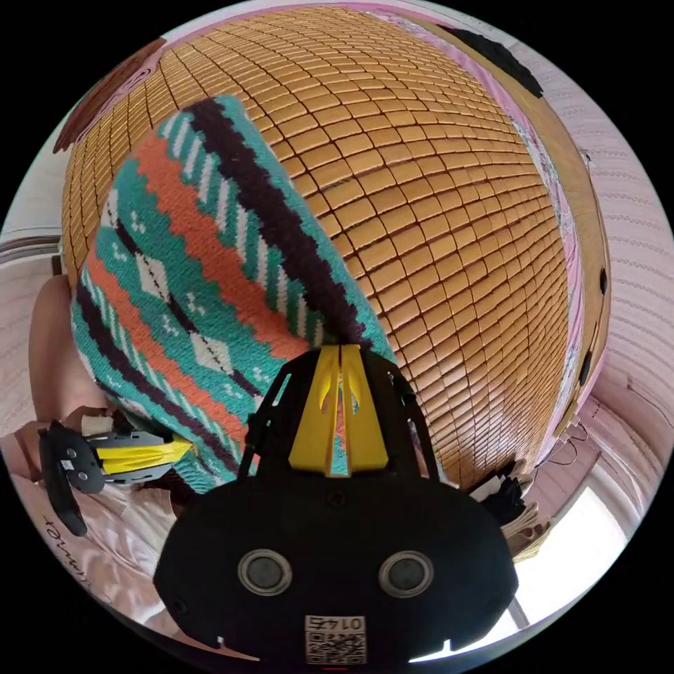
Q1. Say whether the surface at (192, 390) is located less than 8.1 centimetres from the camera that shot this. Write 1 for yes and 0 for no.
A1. 0

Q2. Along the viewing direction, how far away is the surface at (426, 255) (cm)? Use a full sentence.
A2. Measured from the camera, the surface at (426, 255) is 20.3 centimetres away.

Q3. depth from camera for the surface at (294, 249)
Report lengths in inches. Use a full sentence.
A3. Measured from the camera, the surface at (294, 249) is 6.5 inches away.

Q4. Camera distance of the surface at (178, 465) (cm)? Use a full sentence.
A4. The surface at (178, 465) has a depth from the camera of 21.4 centimetres.

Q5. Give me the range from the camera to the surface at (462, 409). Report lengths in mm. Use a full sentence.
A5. The camera is separated from the surface at (462, 409) by 299 millimetres.

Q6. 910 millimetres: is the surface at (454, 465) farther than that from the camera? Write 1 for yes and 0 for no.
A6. 0

